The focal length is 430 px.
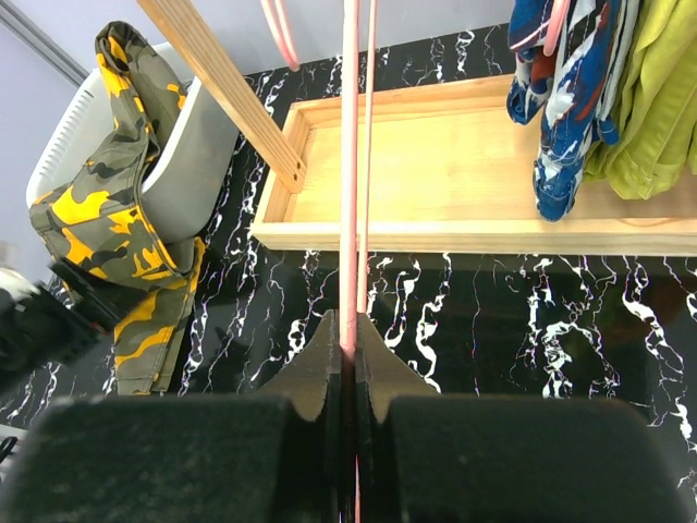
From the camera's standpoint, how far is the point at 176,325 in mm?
621

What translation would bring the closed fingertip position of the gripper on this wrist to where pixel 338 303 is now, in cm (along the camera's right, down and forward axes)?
(-1.7, 2.9, 40.9)

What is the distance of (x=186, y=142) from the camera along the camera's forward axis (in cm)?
60.7

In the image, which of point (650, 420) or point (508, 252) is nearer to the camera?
point (650, 420)

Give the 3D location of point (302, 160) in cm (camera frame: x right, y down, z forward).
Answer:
(-8.1, -16.8, 68.1)

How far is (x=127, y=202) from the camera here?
0.551 meters

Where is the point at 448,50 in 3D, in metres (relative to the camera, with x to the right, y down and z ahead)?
(0.154, -0.348, 0.684)

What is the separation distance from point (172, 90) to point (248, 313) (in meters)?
0.360

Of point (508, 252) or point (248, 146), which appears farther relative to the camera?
point (248, 146)

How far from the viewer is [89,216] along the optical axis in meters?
0.565

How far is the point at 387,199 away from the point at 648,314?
0.333m

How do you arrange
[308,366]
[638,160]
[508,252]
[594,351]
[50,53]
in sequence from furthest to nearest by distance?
1. [50,53]
2. [508,252]
3. [594,351]
4. [638,160]
5. [308,366]

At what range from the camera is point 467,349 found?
1.561ft

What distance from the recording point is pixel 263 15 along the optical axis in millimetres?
721

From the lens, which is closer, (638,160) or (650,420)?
(650,420)

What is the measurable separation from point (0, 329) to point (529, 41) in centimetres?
48.7

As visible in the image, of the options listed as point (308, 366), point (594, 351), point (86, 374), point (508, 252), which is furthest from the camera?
point (86, 374)

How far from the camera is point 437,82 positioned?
2.177ft

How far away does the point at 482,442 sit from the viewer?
32mm

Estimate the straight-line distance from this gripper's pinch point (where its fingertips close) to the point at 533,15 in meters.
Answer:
0.202

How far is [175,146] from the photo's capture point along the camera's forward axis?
581 millimetres

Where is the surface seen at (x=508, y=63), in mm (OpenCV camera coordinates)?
(231, -301, 630)

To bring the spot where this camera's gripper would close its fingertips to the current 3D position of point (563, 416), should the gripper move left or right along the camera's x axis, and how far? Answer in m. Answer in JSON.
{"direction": "right", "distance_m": 0.018}

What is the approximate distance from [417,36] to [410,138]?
222 millimetres

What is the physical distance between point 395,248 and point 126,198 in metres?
0.356

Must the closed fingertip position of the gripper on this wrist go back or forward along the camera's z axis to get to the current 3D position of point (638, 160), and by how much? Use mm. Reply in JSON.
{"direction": "forward", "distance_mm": 178}

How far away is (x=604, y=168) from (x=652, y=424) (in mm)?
420
